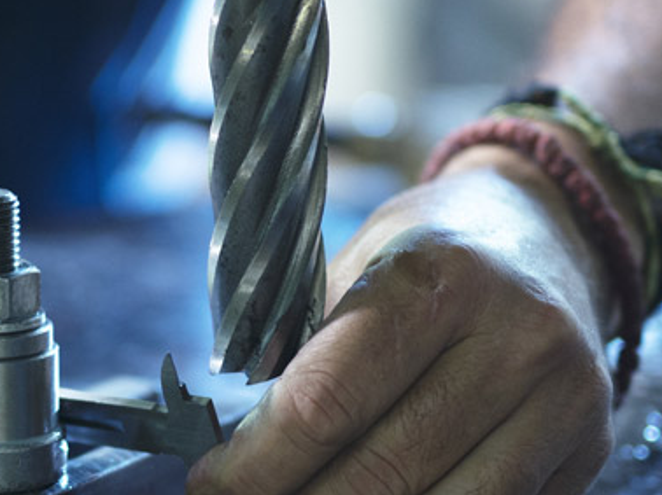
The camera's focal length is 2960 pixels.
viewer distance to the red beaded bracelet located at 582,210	30.1 in
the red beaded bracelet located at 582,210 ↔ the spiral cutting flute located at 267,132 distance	5.9 in
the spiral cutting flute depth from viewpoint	25.4 in
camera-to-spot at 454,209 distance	28.8 in
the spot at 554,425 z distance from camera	26.4 in
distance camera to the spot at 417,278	26.4 in
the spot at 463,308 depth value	26.4 in
